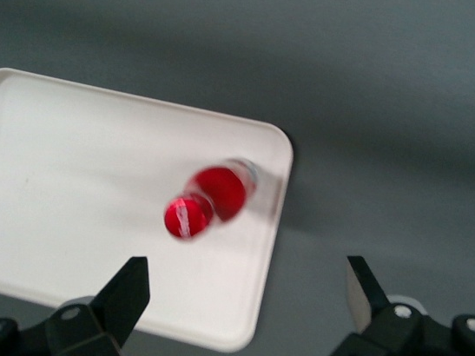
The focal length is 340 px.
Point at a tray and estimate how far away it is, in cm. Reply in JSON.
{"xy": [85, 162], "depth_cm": 39.5}
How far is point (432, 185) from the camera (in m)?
0.374
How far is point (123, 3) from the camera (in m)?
0.388
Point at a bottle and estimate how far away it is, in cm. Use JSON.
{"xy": [217, 193], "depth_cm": 27.5}
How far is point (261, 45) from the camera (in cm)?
38.0
